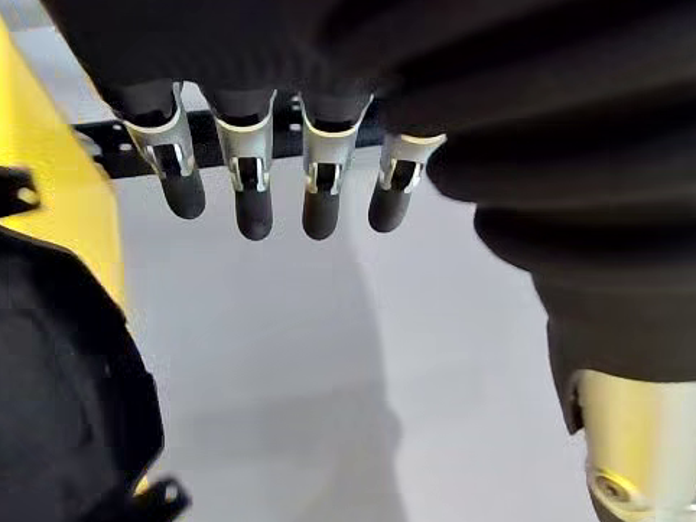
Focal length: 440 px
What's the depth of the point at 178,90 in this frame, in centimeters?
15.3 centimeters.
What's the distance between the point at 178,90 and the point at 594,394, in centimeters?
17.7 centimeters.
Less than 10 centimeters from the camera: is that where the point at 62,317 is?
No.
